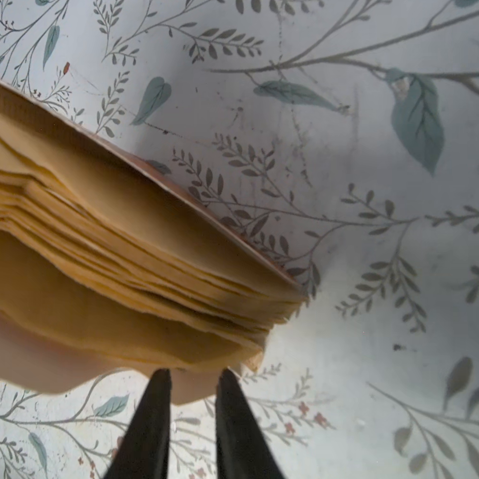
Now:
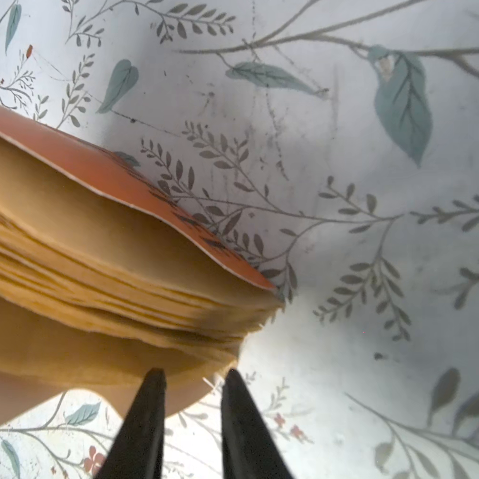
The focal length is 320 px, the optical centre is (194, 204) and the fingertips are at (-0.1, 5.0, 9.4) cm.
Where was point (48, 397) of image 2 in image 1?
[103, 371]
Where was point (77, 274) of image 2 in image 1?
[139, 260]
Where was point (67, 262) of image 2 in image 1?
[131, 248]
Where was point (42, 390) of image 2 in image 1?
[98, 364]
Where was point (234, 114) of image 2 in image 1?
[261, 127]
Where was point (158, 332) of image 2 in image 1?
[200, 317]
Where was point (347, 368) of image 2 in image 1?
[367, 359]
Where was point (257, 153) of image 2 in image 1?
[283, 162]
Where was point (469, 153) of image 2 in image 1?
[478, 164]
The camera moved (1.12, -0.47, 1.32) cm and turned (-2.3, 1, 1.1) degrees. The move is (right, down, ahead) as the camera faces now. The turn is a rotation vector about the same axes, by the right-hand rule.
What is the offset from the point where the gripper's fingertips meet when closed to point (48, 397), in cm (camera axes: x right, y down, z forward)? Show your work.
Same point in image 1: (103, 371)
Lens distortion: small
Corrected for the turn = (103, 371) rotated by (2.3, -1, -1.1) degrees = (102, 357)
Parallax in x = 102 - 48 = 54 px
Pixels from centre = 102 - 194 = -92 px
Depth = (focal length × move right - pixels from centre × move ahead) / parallax = (320 × 1.12 - (-92) × 1.32) / 54 = (358.4 - (-121.44)) / 54 = 479.84 / 54 = 8.9 cm
Right of the camera ≈ -4.0 cm
Down from the camera ≈ 5.0 cm
From the fingertips = (right, down, depth) - fingertips = (-4.0, 5.0, 8.9) - (-0.1, 5.0, 9.4) = (-3.9, 0.0, -0.5) cm
Would the fingertips close on that exact spot? maybe
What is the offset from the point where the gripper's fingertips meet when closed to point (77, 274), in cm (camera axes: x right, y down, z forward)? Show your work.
Same point in image 1: (139, 260)
Lens distortion: small
Corrected for the turn = (139, 260) rotated by (2.3, -1, -1.1) degrees = (135, 248)
Parallax in x = 135 - 77 = 58 px
Pixels from centre = 135 - 194 = -59 px
Depth = (focal length × move right - pixels from centre × move ahead) / parallax = (320 × 1.12 - (-59) × 1.32) / 58 = (358.4 - (-77.88)) / 58 = 436.28 / 58 = 7.5 cm
Right of the camera ≈ -2.7 cm
Down from the camera ≈ 1.5 cm
From the fingertips = (right, down, depth) - fingertips = (-2.7, 1.5, 7.5) - (-0.1, 5.0, 9.4) = (-2.6, -3.5, -1.9) cm
Would the fingertips close on that exact spot? no
